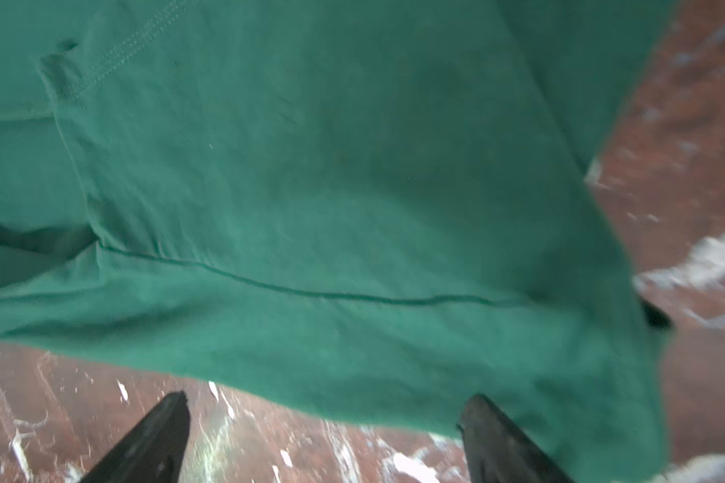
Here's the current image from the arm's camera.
Which side would I find the green cloth at column 222, row 141 on relative to my fingers, left or right?
=> left
Is it an upward or downward move in the gripper's image to point at the green cloth at column 222, row 141?
=> up
How far must I push the gripper forward so the fingertips line up with the green cloth at column 222, row 141?
=> 10.5 cm
